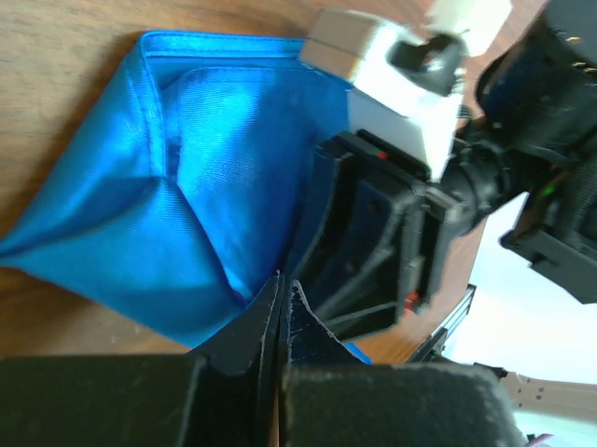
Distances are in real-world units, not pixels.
straight-line distance point column 173, row 150 to point column 308, row 216: 3.2 inches
further back: point column 47, row 164 or point column 173, row 150: point column 173, row 150
point column 308, row 216 or point column 392, row 44 farther away: point column 308, row 216
